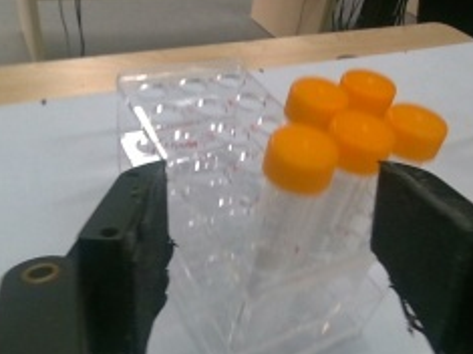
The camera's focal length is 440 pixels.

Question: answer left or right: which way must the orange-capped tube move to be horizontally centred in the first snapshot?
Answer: left

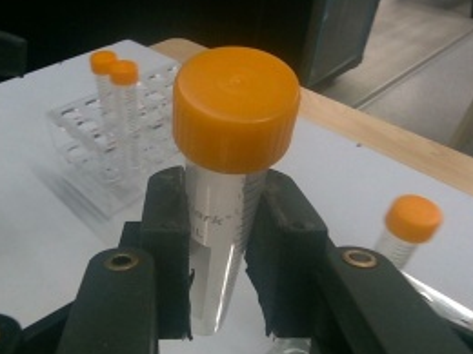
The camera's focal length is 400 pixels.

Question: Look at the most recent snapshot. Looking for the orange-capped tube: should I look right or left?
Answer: right

